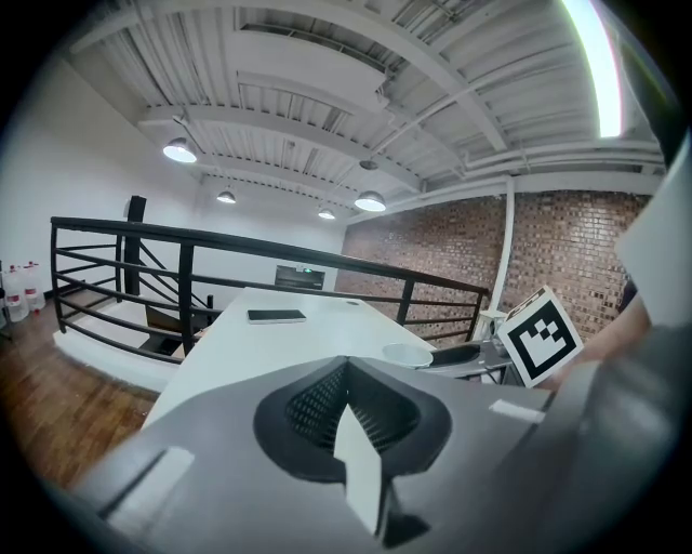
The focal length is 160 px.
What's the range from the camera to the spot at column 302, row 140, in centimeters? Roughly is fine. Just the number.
207
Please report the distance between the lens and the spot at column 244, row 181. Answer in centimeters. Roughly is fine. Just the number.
458
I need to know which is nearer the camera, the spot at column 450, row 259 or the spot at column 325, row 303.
spot at column 325, row 303
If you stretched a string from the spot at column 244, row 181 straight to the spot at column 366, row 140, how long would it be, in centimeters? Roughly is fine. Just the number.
453
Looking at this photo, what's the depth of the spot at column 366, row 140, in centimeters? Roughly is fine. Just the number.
224
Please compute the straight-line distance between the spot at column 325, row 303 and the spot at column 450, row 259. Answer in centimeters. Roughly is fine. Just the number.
250
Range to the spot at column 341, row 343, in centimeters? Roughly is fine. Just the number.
39
